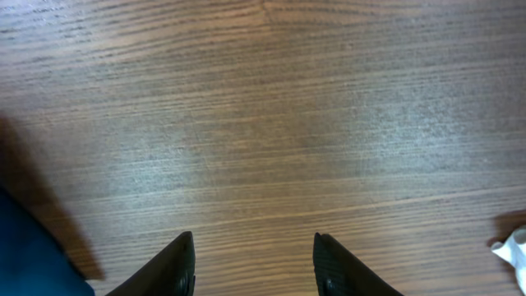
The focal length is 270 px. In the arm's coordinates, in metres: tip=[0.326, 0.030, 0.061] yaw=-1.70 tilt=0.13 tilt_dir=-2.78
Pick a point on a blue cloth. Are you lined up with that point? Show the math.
Blue cloth: pixel (39, 274)
Going straight down, the gripper lands at: (253, 142)
Error right in the image ≈ -0.144 m
Error up in the image ≈ -0.083 m
Image right, in the arm's axes = (cos(yaw), sin(yaw)) = (cos(-1.70), sin(-1.70)) = (-0.129, -0.992)
Image up, in the arm's axes = (-sin(yaw), cos(yaw)) = (0.992, -0.129)
Move = error right × image right + error up × image up = -0.144 × (-0.129, -0.992) + (-0.083) × (0.992, -0.129) = (-0.064, 0.154) m
Goal = tip + move = (0.326, 0.030) + (-0.064, 0.154) = (0.262, 0.184) m
Length of the move = √((-0.064)² + 0.154²) = 0.167 m
Lined up (within 0.02 m)? 0.167 ≥ 0.02, so no
